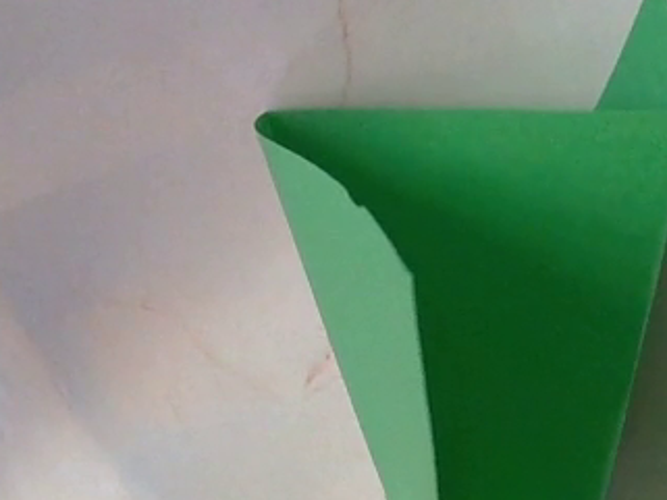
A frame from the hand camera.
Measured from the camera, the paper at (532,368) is 9.2 cm away.
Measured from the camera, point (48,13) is 17.8 cm away.
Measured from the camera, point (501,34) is 9.5 cm away.
